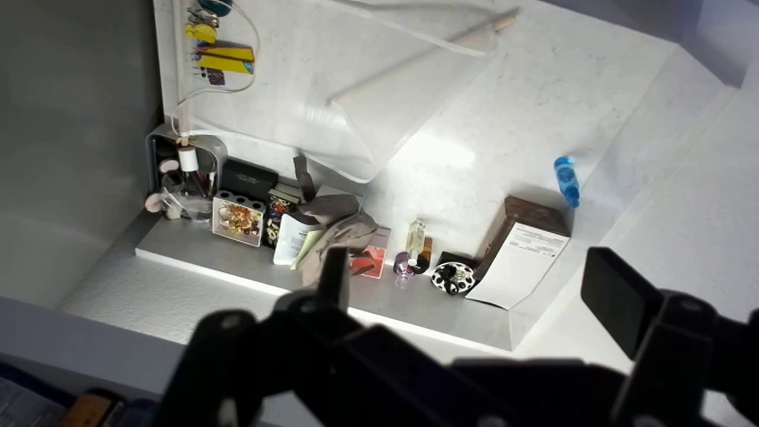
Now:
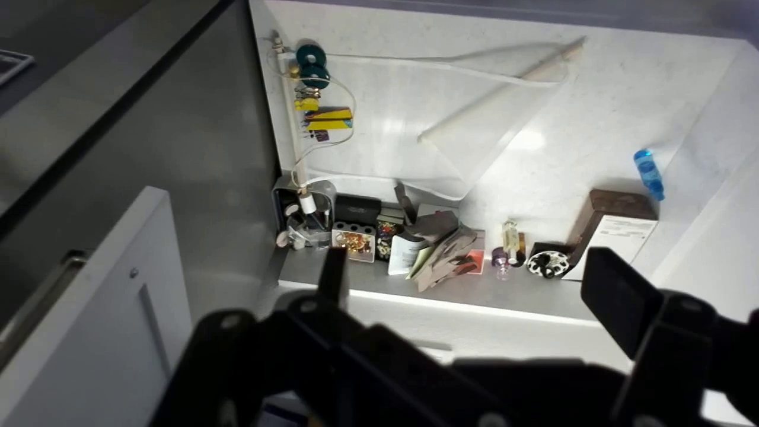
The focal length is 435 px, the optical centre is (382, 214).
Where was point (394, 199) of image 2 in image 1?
[292, 174]
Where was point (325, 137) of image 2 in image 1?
[219, 81]
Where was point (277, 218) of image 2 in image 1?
[151, 175]
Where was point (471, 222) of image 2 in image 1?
[377, 216]
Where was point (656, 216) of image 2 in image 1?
[568, 232]
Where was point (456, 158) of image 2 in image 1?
[367, 133]
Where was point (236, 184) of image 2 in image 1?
[84, 102]
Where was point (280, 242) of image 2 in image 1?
[149, 205]
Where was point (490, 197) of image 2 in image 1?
[399, 189]
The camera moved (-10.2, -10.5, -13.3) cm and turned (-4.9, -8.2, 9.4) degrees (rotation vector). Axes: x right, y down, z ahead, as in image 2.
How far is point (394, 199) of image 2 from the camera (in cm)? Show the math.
Match in image 1: (292, 174)
Lens distortion: small
Without the rotation = (292, 174) rotated by (4.9, 8.2, -9.4) degrees = (346, 147)
Parallax in y = 147 − 199 = -52 px
Pixels from centre = 147 − 214 = -67 px
Depth = (focal length × move down − pixels from centre × move ahead) / parallax = (435 × (-10.5) − (-67) × (-13.3)) / (-52) = (-4567.5 − 891.1) / (-52) = -5458.6 / (-52) = 105.0 cm
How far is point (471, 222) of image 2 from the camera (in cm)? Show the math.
Match in image 1: (377, 216)
Lens distortion: small
Without the rotation = (377, 216) rotated by (4.9, 8.2, -9.4) degrees = (437, 174)
Parallax in y = 174 − 222 = -48 px
Pixels from centre = 174 − 214 = -40 px
Depth = (focal length × move down − pixels from centre × move ahead) / parallax = (435 × (-10.5) − (-40) × (-13.3)) / (-48) = (-4567.5 − 532) / (-48) = -5099.5 / (-48) = 106.2 cm
